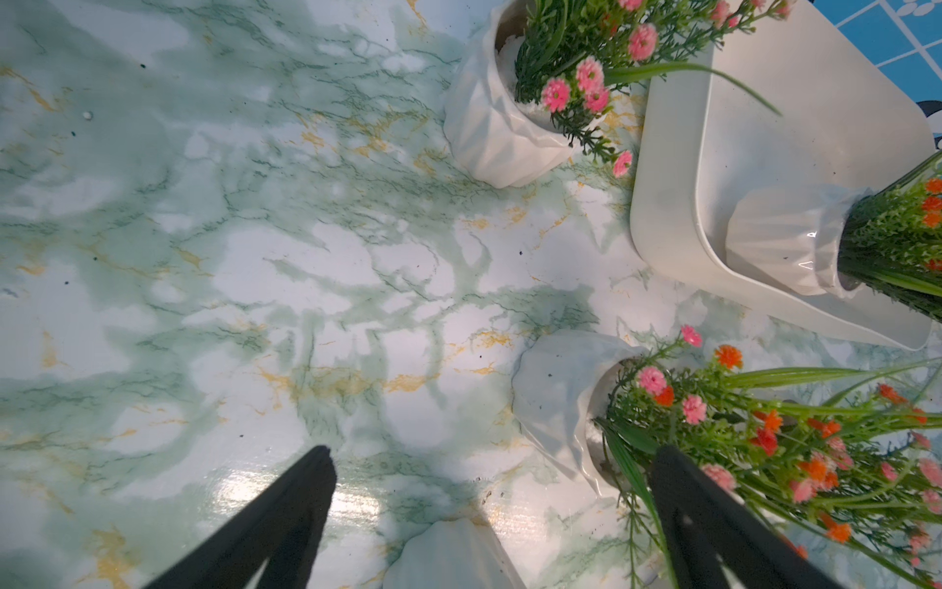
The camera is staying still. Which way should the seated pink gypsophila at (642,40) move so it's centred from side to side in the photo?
Left.
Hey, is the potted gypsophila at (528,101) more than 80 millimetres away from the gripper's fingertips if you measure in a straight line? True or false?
True.
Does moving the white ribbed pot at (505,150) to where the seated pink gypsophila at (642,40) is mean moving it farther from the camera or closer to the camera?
Closer.
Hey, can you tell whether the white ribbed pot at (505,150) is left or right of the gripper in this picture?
Right.
